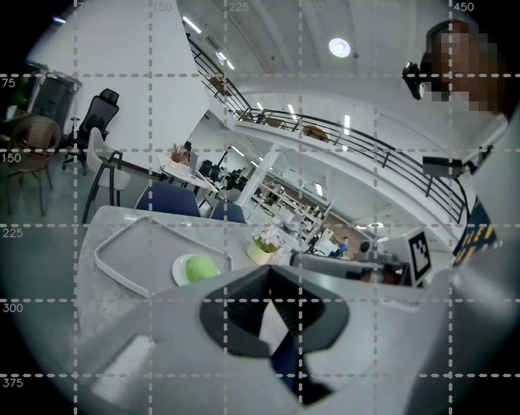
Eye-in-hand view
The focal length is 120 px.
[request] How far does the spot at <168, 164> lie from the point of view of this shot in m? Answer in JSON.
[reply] {"estimate_m": 1.1}
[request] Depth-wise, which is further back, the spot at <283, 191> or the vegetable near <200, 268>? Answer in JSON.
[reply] {"estimate": "spot at <283, 191>"}
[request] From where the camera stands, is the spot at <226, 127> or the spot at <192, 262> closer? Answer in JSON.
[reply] {"estimate": "spot at <192, 262>"}
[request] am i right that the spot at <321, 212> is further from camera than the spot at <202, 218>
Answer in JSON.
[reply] {"estimate": true}
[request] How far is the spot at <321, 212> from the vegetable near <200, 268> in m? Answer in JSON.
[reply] {"estimate_m": 3.0}
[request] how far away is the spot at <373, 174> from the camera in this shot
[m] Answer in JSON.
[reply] {"estimate_m": 2.1}
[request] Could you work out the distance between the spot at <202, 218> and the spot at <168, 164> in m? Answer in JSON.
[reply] {"estimate_m": 0.9}
